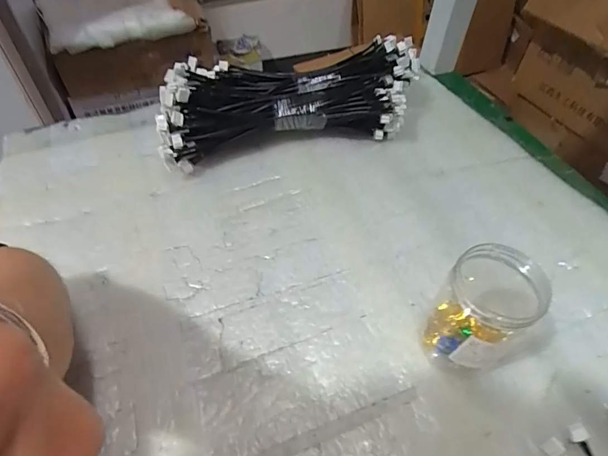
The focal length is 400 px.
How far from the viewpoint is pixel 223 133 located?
420 millimetres

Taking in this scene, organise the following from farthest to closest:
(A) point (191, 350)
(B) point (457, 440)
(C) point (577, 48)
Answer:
1. (C) point (577, 48)
2. (A) point (191, 350)
3. (B) point (457, 440)

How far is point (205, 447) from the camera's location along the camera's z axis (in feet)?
0.87

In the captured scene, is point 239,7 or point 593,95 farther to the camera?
point 239,7

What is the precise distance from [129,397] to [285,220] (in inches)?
7.71

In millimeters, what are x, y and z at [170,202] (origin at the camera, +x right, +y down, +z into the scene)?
(-133, -26, 403)

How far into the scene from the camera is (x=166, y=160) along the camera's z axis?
0.39m

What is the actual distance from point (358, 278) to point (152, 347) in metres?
0.17

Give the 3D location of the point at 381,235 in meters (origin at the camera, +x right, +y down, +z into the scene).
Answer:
(0.074, 0.007, 0.384)

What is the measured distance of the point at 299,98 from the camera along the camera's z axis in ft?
1.48

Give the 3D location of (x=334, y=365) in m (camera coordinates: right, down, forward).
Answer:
(0.023, 0.102, 0.300)

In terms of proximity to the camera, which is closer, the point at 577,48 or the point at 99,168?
the point at 99,168

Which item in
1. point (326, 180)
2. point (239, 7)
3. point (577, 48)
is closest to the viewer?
point (326, 180)

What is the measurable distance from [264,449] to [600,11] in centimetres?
139.3

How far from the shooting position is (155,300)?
13.00 inches

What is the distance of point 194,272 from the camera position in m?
0.35

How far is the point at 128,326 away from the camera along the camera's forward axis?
1.035ft

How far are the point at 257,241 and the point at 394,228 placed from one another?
13.2 cm

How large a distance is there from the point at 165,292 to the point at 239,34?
1.67 metres

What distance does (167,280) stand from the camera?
34.4 cm

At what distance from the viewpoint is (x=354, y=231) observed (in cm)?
38.3

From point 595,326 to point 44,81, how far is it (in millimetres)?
1359

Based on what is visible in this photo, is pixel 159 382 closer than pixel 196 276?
Yes
